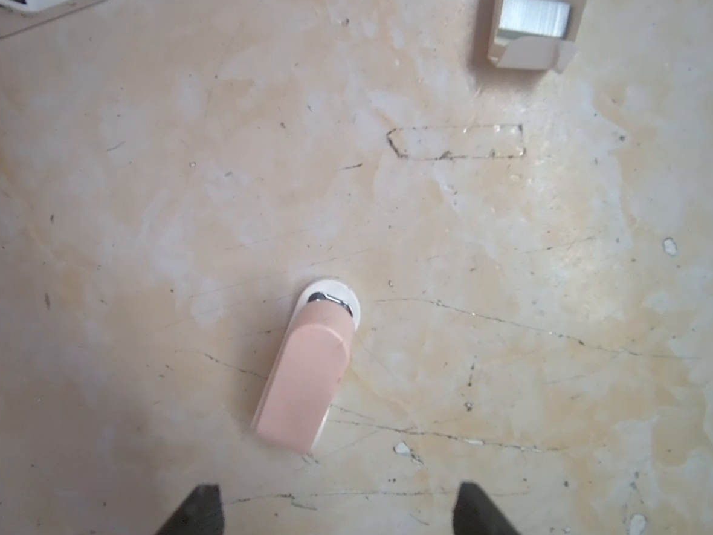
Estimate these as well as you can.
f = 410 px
Taking the staples as zero, is the gripper's sideways error toward the camera's left or right?
Answer: Left.
Moving sideways at a steady speed, the staples would exit the picture slowest by heading which way, right or left?
Answer: Left.
